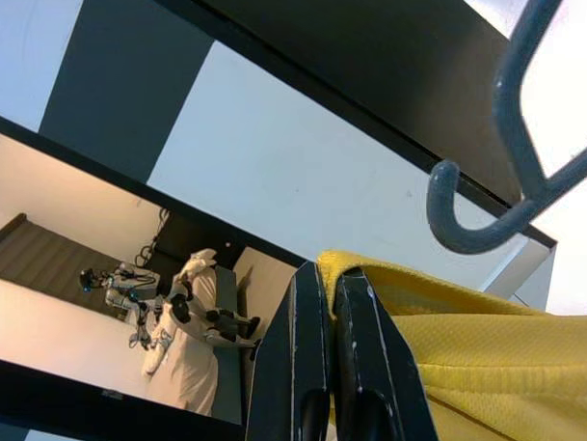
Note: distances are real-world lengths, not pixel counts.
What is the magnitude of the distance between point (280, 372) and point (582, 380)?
0.090 metres

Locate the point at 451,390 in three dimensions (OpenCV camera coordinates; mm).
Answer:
(42, 45, 104)

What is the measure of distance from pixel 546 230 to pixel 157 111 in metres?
1.085

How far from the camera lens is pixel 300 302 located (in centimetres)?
8.5

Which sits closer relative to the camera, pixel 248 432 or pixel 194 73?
pixel 248 432

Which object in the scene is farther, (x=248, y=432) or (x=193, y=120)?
(x=193, y=120)

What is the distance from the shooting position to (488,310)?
4.82 inches

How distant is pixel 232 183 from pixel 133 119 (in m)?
0.257

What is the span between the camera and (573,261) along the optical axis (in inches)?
39.85

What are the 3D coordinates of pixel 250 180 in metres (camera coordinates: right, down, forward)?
(-0.104, -0.095, 0.939)

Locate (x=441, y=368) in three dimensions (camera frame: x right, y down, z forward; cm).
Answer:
(4.0, 3.9, 10.4)

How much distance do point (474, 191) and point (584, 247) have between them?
0.342m

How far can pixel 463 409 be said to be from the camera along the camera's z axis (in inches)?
4.08

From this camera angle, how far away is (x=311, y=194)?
0.977 metres

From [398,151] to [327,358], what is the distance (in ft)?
3.028

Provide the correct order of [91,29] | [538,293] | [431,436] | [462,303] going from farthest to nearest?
[538,293] > [91,29] > [462,303] > [431,436]

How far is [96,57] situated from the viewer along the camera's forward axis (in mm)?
785

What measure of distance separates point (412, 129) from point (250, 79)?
0.456 meters

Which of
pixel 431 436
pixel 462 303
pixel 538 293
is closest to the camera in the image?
pixel 431 436

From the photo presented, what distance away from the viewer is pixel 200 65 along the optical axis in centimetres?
81.9

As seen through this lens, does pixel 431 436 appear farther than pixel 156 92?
No

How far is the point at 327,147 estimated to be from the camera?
93.4 centimetres

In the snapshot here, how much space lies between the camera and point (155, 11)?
76.8cm
